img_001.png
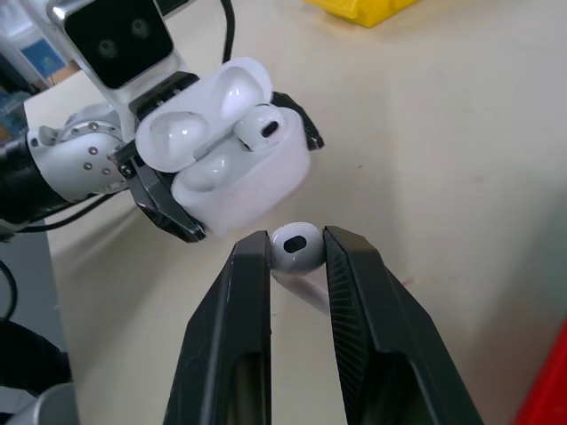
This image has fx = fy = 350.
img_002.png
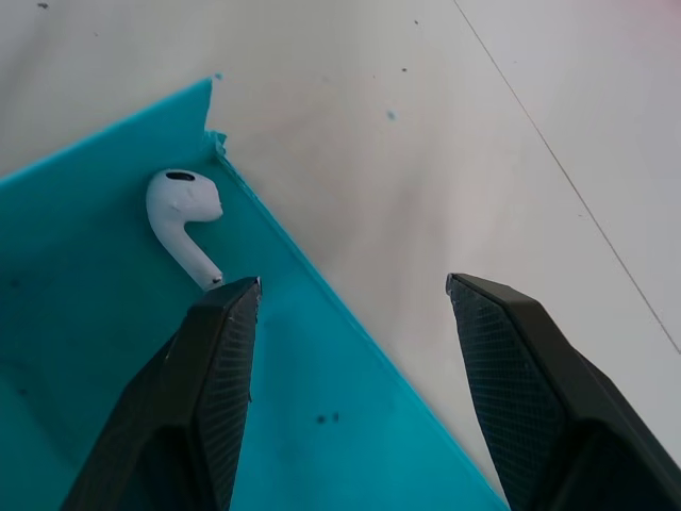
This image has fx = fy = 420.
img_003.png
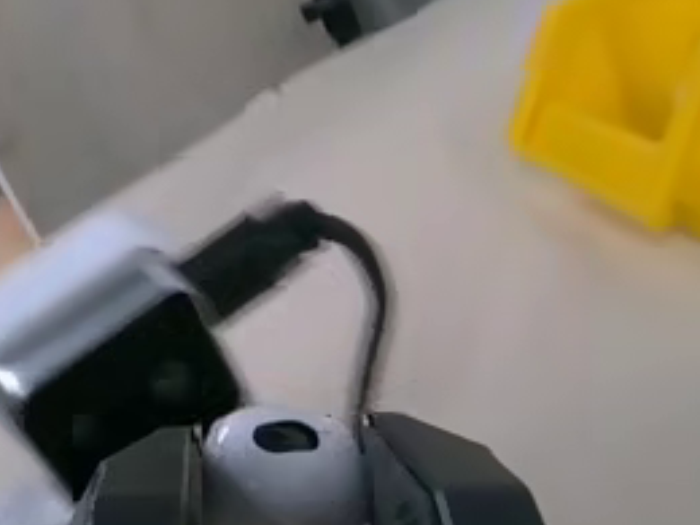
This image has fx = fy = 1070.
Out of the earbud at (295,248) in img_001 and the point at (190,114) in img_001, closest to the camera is the earbud at (295,248) in img_001.
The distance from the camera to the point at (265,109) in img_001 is 0.126 m.
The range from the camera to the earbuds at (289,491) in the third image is 0.099 m.
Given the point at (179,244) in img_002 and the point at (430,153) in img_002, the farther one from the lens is the point at (430,153) in img_002.
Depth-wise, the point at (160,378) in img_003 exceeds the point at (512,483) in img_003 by 0.110 m.
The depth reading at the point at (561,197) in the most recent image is 0.528 m.
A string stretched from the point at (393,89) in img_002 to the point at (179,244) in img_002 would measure 0.116 m.
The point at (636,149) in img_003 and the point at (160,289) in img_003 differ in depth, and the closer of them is the point at (160,289) in img_003.
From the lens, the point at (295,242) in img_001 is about 0.100 m away.
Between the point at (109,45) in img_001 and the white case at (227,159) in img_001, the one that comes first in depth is the white case at (227,159) in img_001.
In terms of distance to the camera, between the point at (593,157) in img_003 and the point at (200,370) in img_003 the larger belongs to the point at (593,157) in img_003.
